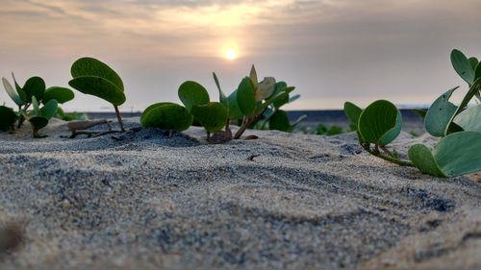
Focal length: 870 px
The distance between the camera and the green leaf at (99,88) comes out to 84.9 centimeters.
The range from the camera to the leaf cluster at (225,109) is 87.5 centimeters.
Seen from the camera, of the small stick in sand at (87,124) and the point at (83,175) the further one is the small stick in sand at (87,124).
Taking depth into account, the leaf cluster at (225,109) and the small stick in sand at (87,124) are 21.1 centimeters apart.
